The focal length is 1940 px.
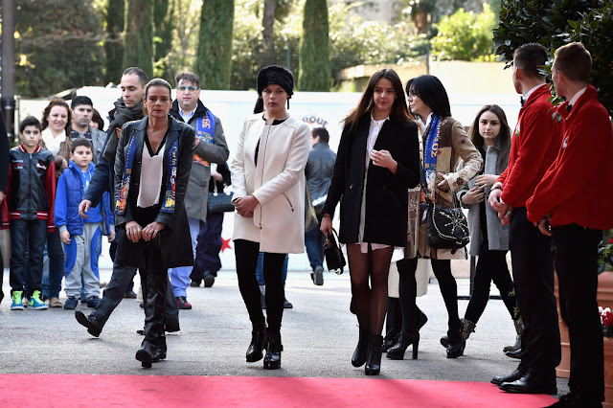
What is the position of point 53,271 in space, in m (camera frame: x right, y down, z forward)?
(-2.58, 0.69, 19.72)

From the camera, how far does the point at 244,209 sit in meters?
12.9

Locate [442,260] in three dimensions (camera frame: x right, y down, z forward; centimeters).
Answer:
(101, 42, 1429)

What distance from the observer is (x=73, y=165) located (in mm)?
19798

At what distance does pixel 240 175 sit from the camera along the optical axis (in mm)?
13357

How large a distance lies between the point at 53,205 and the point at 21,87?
5375cm

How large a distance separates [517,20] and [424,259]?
8.85 feet

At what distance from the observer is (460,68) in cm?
5744

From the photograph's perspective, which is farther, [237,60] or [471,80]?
[237,60]

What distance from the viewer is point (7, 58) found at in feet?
98.0

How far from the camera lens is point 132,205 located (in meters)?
12.8

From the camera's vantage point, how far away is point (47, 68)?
71396mm

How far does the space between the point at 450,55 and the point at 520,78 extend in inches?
2307

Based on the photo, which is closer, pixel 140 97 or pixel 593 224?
pixel 593 224

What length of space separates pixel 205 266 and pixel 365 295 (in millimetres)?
11463

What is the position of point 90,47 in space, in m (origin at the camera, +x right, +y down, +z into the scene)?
(-8.16, -5.92, 73.30)

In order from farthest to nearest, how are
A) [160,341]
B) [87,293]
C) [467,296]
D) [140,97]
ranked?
[467,296]
[87,293]
[140,97]
[160,341]

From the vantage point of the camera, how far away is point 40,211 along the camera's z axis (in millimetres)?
19232

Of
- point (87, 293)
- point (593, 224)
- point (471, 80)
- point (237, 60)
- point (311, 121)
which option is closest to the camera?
point (593, 224)

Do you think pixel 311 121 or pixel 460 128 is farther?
pixel 311 121

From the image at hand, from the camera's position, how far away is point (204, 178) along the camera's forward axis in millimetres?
19009

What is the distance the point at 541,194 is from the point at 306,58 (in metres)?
47.3

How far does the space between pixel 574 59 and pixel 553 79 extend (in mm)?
198
